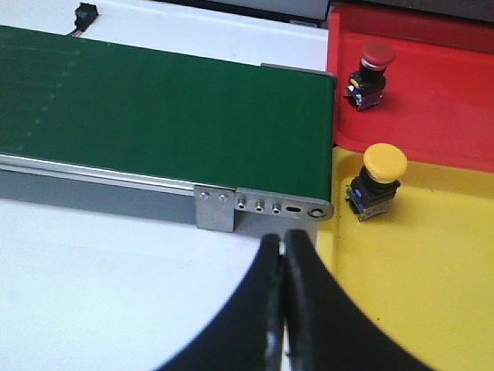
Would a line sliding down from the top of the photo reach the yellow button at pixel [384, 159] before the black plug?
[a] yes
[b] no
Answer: b
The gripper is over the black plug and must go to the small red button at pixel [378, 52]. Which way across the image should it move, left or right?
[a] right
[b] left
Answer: a
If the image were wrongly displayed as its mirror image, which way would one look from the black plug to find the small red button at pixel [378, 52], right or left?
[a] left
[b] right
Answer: a
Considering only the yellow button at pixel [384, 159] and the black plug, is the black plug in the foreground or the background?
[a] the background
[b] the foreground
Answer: a
